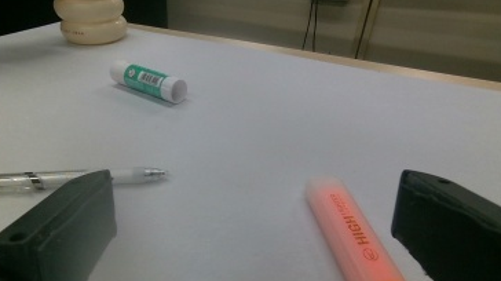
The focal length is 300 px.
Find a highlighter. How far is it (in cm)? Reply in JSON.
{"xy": [355, 237], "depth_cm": 15.3}
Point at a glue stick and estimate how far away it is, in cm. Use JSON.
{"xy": [147, 80], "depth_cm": 30.6}
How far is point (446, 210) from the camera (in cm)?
7.2
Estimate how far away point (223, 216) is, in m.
0.18
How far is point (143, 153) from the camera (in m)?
0.24
